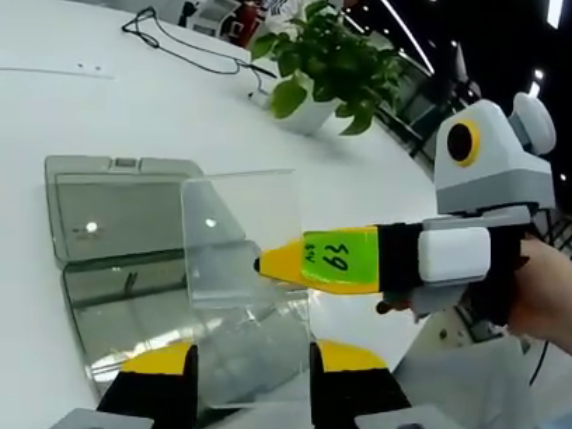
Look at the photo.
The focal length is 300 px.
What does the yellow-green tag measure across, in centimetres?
2.0 centimetres
